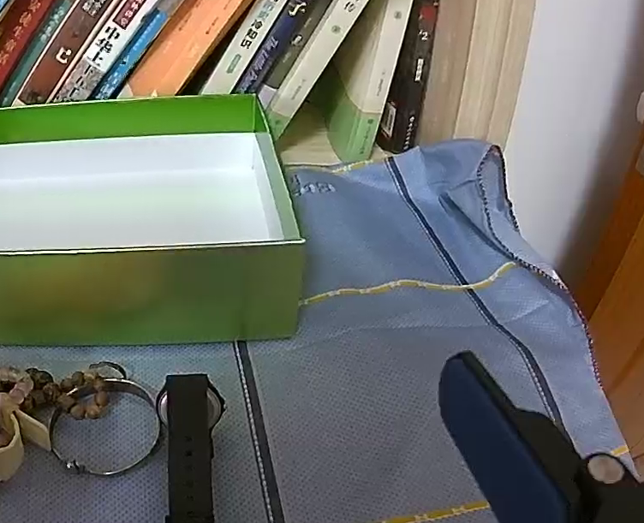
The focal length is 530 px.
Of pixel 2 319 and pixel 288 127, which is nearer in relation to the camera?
pixel 2 319

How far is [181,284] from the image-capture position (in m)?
0.27

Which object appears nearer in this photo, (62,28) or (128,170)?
(62,28)

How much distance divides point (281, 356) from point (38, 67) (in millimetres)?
305

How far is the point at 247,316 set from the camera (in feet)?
0.96

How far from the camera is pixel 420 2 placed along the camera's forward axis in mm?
400

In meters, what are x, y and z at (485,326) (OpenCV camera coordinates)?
(0.108, 0.043, 0.333)

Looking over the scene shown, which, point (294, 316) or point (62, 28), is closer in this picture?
point (294, 316)

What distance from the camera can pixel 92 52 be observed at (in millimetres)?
369

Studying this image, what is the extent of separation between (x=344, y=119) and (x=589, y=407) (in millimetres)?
329

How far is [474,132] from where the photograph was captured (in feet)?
1.30

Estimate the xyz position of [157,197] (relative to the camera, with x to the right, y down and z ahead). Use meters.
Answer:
(-0.134, -0.052, 0.413)

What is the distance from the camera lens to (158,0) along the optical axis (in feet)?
1.15

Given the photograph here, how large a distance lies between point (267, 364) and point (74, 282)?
11.7 cm

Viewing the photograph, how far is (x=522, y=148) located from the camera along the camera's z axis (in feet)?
1.63

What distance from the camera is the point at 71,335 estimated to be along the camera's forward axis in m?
0.28

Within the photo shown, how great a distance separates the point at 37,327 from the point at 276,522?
169 millimetres

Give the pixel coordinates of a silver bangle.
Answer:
(106, 436)

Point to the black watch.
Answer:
(192, 487)
